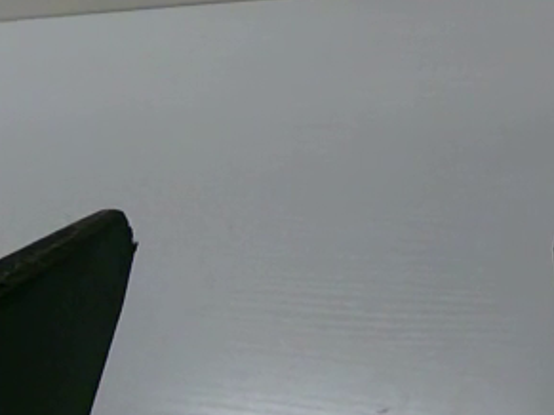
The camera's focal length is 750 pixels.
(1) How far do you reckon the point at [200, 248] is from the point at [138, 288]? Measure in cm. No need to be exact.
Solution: Looks like 5 centimeters.
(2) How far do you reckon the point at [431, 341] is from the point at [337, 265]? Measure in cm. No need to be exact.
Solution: Looks like 7 centimeters.
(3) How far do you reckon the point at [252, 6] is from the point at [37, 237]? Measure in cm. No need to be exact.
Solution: Looks like 21 centimeters.
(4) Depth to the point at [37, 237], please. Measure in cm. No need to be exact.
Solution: Close to 51 centimeters.
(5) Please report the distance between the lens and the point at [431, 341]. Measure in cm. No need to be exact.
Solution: Its depth is about 37 centimeters.
